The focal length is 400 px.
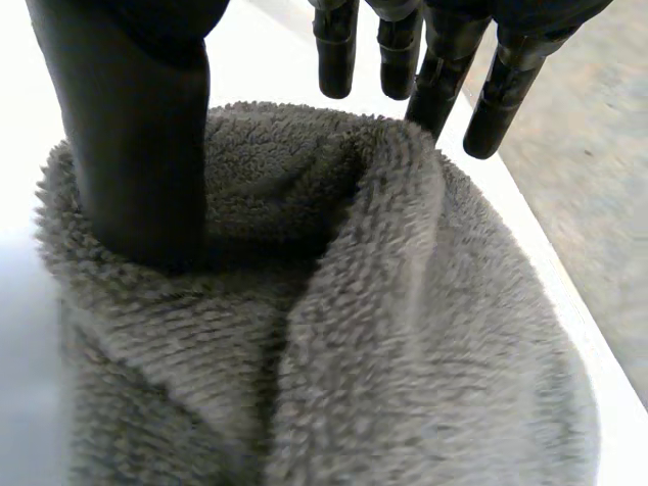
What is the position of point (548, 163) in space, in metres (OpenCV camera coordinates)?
(0.331, -0.117, 0.592)

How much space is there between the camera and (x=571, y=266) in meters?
0.545

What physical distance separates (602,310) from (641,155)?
20.3 cm

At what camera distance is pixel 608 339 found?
1.642 feet

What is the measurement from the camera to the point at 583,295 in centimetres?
52.9

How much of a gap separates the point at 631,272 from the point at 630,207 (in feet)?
0.269

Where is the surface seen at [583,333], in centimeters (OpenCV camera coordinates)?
(29.6, 10.3, 46.1)

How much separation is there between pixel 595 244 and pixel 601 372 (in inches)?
6.90

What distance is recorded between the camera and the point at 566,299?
0.484 m

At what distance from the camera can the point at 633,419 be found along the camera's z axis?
42.6 cm

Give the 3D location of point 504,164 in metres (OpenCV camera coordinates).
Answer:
(0.280, -0.122, 0.626)

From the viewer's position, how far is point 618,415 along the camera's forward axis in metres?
0.411

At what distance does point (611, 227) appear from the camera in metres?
0.520

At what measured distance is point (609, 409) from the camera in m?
0.406

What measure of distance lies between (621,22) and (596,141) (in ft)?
0.550

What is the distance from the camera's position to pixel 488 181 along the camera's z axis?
53.5cm
